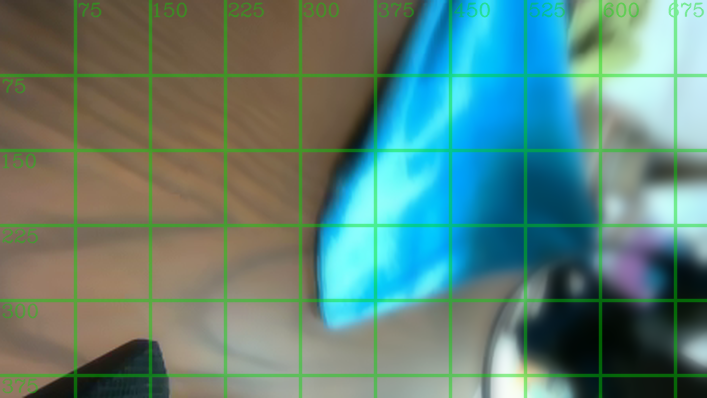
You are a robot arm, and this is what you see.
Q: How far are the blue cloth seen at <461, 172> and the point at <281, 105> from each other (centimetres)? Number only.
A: 16.8
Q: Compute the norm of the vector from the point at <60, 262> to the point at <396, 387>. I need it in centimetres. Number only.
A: 41.6
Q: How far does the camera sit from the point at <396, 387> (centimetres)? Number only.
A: 53.1
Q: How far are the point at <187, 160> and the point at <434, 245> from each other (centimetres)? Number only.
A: 21.5
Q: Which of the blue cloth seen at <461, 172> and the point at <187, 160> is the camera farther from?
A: blue cloth seen at <461, 172>
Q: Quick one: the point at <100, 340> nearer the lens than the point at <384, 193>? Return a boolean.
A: true
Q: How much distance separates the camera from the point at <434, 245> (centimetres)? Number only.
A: 37.6
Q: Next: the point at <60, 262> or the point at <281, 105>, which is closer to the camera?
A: point at <60, 262>
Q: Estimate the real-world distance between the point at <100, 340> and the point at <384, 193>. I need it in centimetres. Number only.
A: 17.5
